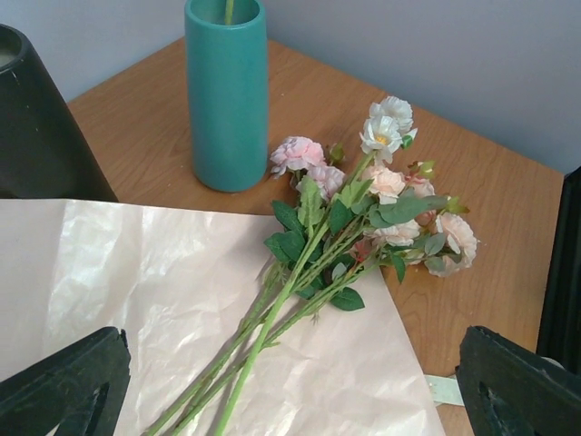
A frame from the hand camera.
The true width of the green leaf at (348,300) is 2.5 cm.
